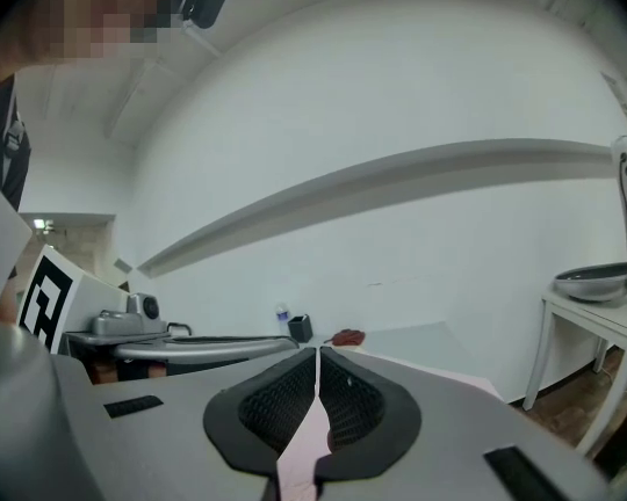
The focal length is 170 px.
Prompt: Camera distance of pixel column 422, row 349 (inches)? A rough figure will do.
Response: 20 in

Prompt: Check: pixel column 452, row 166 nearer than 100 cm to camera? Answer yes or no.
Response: Yes

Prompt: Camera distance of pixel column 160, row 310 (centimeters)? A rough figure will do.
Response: 146 cm

